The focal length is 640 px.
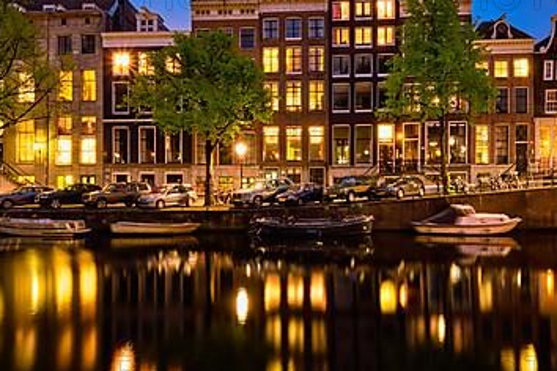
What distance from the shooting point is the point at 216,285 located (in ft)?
81.1

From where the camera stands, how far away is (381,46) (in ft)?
191

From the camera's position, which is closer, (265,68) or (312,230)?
(312,230)

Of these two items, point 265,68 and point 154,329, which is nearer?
point 154,329

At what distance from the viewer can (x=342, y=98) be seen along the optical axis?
5880 cm

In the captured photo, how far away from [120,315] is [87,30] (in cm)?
4481

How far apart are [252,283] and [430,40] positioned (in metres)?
25.8

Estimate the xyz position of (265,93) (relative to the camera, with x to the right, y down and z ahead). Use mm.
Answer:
(-945, -6485, 44729)

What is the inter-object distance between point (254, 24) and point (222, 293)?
132ft

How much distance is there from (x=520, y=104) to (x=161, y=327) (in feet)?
160

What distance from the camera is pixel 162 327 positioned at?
18.3 m

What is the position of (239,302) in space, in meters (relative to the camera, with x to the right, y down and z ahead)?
(-1.29, 3.91, 21.50)

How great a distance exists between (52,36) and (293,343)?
5065 centimetres

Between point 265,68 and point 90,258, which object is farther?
point 265,68

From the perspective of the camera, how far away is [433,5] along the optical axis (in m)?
43.1

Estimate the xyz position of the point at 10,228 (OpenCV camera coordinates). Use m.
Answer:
(-16.47, 2.65, 39.05)

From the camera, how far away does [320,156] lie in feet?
193

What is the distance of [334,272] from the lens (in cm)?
2743

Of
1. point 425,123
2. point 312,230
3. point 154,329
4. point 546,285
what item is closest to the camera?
point 154,329

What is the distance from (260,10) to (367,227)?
28524 millimetres

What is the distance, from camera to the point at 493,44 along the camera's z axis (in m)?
58.3

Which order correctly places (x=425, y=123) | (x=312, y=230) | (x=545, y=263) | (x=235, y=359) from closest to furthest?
(x=235, y=359)
(x=545, y=263)
(x=312, y=230)
(x=425, y=123)

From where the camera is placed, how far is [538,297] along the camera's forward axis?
73.0ft
